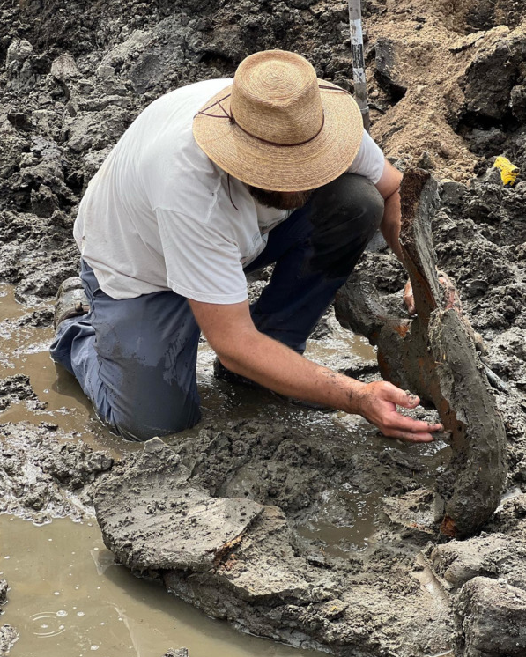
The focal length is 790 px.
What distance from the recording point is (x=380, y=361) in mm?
2965

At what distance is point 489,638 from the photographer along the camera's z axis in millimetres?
1792

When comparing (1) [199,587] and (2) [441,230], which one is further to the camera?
(2) [441,230]

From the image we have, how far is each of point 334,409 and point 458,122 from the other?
101 inches

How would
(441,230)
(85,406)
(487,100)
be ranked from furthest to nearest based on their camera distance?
(487,100), (441,230), (85,406)

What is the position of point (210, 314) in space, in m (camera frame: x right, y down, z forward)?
(-0.17, -0.04, 2.47)

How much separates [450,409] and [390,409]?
190mm

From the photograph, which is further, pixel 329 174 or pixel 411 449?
pixel 411 449

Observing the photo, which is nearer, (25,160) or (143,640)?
(143,640)

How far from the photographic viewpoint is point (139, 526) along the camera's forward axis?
233 cm

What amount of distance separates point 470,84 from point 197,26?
227 centimetres

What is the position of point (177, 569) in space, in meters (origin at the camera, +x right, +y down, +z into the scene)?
(-0.24, 0.67, 2.19)

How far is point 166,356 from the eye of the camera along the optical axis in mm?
3001

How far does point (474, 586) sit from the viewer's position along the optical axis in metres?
1.89

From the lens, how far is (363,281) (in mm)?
3302

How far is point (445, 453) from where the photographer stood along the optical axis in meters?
2.82

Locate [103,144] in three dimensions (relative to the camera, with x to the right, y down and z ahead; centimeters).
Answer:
(-106, -123, 525)

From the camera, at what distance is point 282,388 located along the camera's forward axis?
2.47 metres

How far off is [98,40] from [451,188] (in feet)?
12.4

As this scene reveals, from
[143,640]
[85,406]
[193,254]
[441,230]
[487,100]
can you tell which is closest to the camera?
[143,640]

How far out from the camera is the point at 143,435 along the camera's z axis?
3.00m

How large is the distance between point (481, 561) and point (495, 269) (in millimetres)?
1950

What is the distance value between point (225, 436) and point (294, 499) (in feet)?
1.24
